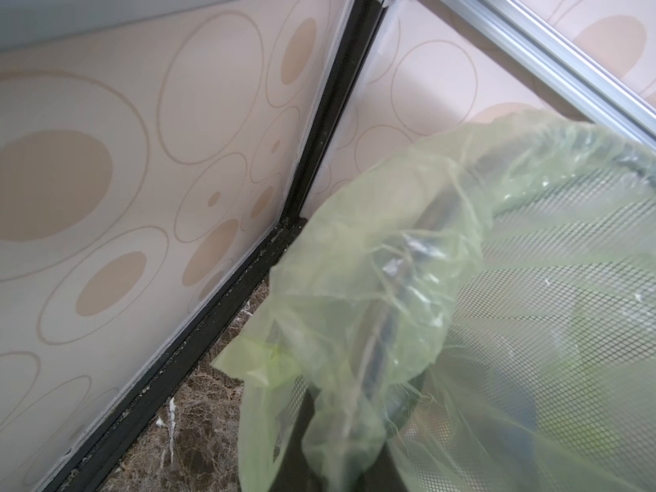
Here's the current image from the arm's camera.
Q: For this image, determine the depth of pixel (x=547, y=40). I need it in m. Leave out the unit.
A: 0.246
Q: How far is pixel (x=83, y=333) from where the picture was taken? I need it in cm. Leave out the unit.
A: 22.9
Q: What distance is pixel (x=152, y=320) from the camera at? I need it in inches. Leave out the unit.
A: 13.3
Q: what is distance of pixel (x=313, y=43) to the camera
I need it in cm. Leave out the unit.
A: 28.1
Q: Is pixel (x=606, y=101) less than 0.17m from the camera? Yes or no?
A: no
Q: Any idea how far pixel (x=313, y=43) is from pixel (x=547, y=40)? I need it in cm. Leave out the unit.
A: 21.9
